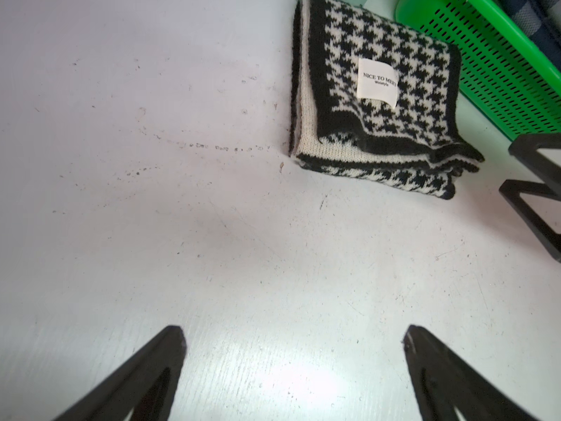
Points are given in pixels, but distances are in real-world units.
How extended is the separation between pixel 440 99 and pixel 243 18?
0.776 ft

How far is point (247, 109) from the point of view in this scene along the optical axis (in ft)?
0.79

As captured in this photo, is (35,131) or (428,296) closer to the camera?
(35,131)

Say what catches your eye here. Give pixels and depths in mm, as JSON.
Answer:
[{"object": "scarf", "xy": [374, 109], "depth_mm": 228}]

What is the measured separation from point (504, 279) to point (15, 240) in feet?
1.69

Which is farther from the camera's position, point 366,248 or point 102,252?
point 366,248

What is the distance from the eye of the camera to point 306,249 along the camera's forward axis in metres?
0.23

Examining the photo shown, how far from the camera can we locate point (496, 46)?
261 millimetres

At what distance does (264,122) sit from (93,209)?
6.42 inches

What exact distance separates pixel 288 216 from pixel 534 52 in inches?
12.27

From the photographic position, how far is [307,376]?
0.22 meters

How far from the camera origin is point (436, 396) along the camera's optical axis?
0.08 meters

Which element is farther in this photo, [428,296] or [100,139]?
[428,296]

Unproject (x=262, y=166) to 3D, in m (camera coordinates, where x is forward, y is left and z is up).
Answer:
(0.235, 0.018, 0.041)

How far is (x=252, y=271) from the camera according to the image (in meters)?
0.22

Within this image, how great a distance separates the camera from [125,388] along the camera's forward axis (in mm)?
70

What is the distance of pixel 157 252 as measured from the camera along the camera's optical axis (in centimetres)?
19.9

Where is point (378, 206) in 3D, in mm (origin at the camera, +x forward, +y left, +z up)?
(267, -114, 4)
